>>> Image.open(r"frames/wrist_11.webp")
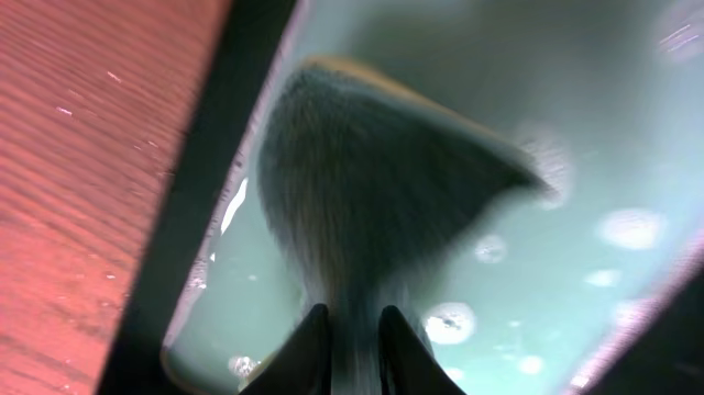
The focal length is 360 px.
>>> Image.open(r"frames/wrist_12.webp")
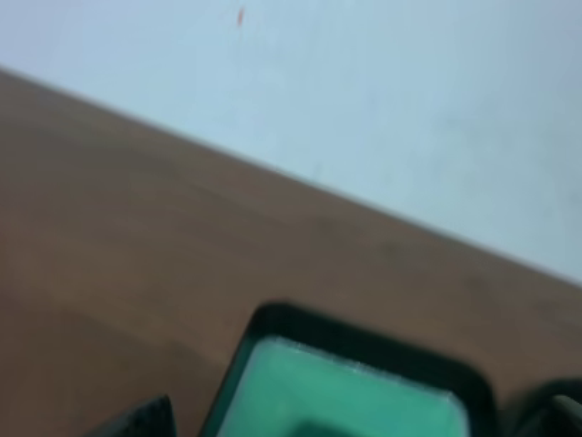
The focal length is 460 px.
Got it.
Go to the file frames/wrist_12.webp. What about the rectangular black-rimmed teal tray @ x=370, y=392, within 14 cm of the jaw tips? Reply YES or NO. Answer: NO.
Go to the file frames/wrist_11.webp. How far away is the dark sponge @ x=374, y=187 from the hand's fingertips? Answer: Approx. 4.6 cm.
